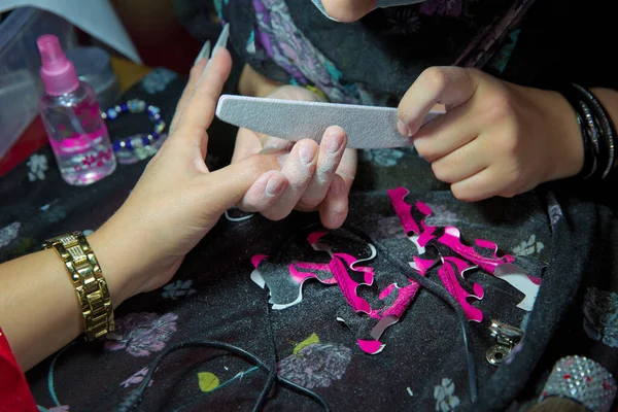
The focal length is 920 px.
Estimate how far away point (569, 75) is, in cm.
67.2
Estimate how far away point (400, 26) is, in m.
0.624
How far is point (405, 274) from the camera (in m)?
0.594
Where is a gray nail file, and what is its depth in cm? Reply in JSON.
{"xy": [315, 119], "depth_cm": 57.2}
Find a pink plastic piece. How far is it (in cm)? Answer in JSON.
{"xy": [471, 252], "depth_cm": 59.6}
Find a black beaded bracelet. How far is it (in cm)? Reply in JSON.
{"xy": [593, 132], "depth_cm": 63.4}
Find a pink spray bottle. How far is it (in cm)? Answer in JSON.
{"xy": [72, 118], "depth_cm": 75.6}
